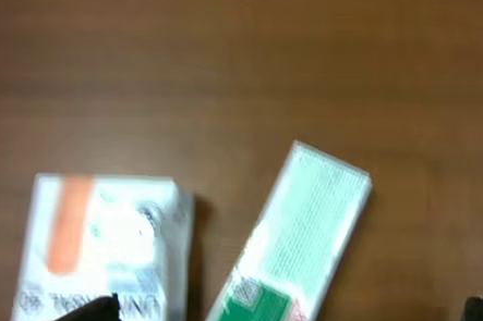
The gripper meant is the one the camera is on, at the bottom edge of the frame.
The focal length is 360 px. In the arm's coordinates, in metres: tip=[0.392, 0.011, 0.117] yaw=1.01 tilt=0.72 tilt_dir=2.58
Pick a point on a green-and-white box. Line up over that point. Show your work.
Green-and-white box: pixel (287, 252)
Where the gripper would land: (291, 300)
Error right in the picture ≈ -0.003 m
Error up in the picture ≈ 0.027 m
Picture right, in the arm's axes = (cos(yaw), sin(yaw)) = (cos(1.01), sin(1.01)) = (0.532, 0.847)
Picture up, in the arm's axes = (-sin(yaw), cos(yaw)) = (-0.847, 0.532)
Move = error right × picture right + error up × picture up = -0.003 × (0.532, 0.847) + 0.027 × (-0.847, 0.532) = (-0.024, 0.012) m
New position = tip + move = (0.392, 0.011) + (-0.024, 0.012) = (0.368, 0.023) m
Length of the move = √((-0.024)² + 0.012²) = 0.027 m
Lined up to begin with (within 0.02 m)? 0.027 ≥ 0.02, so no
